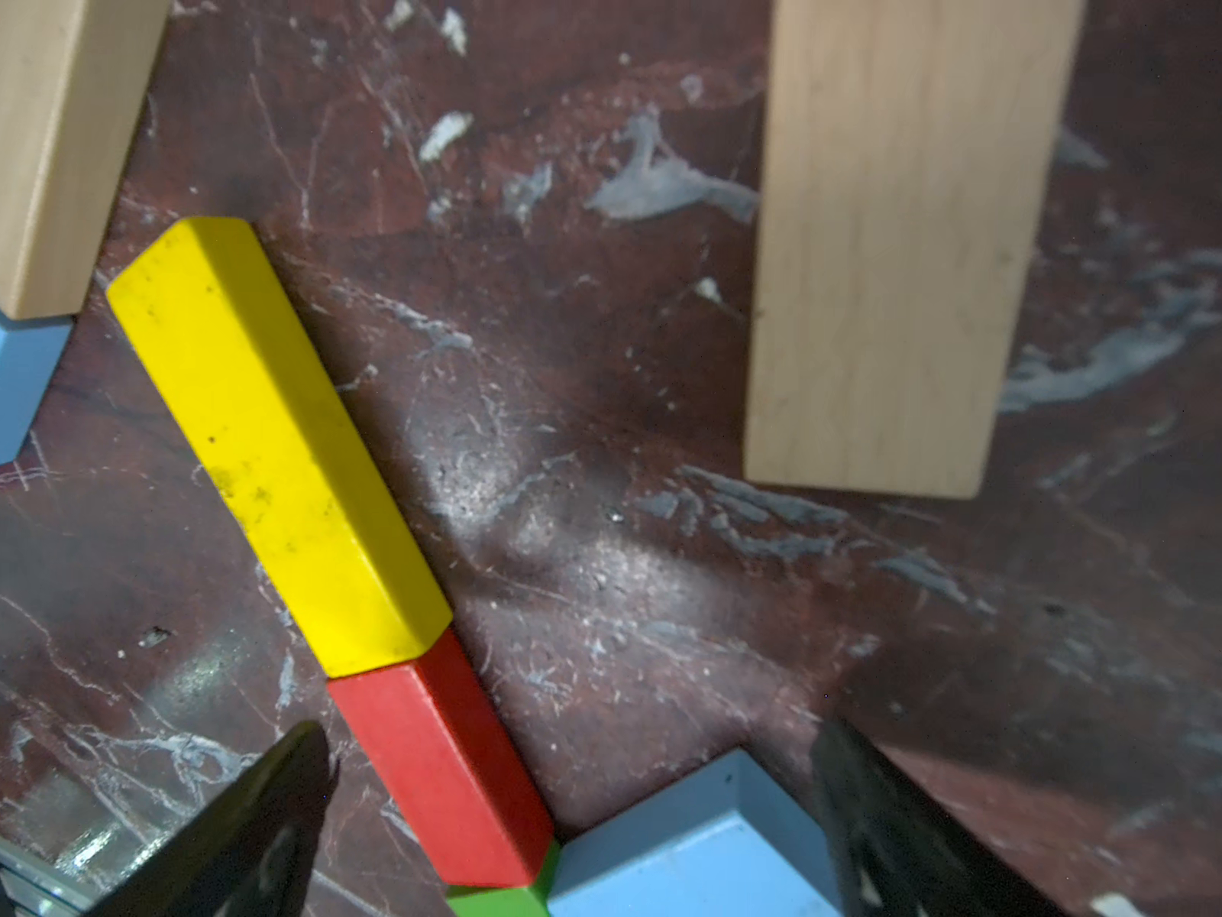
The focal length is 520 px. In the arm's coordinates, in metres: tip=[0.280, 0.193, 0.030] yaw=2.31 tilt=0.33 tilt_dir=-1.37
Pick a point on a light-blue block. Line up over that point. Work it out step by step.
Light-blue block: pixel (719, 848)
Where the gripper would land: (597, 666)
Error right in the image ≈ 0.029 m
Error up in the image ≈ -0.023 m
Image right, in the arm's axes = (cos(yaw), sin(yaw)) = (cos(2.31), sin(2.31)) = (-0.674, 0.739)
Image up, in the arm's axes = (-sin(yaw), cos(yaw)) = (-0.739, -0.674)
Move = error right · image right + error up · image up = 0.029 · (-0.674, 0.739) + (-0.023) · (-0.739, -0.674) = (-0.003, 0.037) m
Goal = tip + move = (0.280, 0.193) + (-0.003, 0.037) = (0.277, 0.230) m
Distance to move = √((-0.003)² + 0.037²) = 0.037 m
Lined up before moving (within 0.02 m)? 0.037 ≥ 0.02, so no
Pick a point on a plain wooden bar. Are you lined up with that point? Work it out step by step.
Plain wooden bar: pixel (913, 90)
Where the gripper would land: (597, 666)
Error right in the image ≈ 0.039 m
Error up in the image ≈ 0.095 m
Image right, in the arm's axes = (cos(yaw), sin(yaw)) = (cos(2.31), sin(2.31)) = (-0.674, 0.739)
Image up, in the arm's axes = (-sin(yaw), cos(yaw)) = (-0.739, -0.674)
Move = error right · image right + error up · image up = 0.039 · (-0.674, 0.739) + 0.095 · (-0.739, -0.674) = (-0.096, -0.035) m
Goal = tip + move = (0.280, 0.193) + (-0.096, -0.035) = (0.184, 0.158) m
Distance to move = √((-0.096)² + (-0.035)²) = 0.102 m
Lined up (within 0.02 m)? 0.102 ≥ 0.02, so no
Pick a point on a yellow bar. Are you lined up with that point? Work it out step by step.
Yellow bar: pixel (200, 303)
Where the gripper would land: (597, 666)
Error right in the image ≈ -0.073 m
Error up in the image ≈ 0.072 m
Image right, in the arm's axes = (cos(yaw), sin(yaw)) = (cos(2.31), sin(2.31)) = (-0.674, 0.739)
Image up, in the arm's axes = (-sin(yaw), cos(yaw)) = (-0.739, -0.674)
Move = error right · image right + error up · image up = -0.073 · (-0.674, 0.739) + 0.072 · (-0.739, -0.674) = (-0.004, -0.102) m
Goal = tip + move = (0.280, 0.193) + (-0.004, -0.102) = (0.276, 0.091) m
Distance to move = √((-0.004)² + (-0.102)²) = 0.102 m
Lined up (within 0.02 m)? 0.102 ≥ 0.02, so no
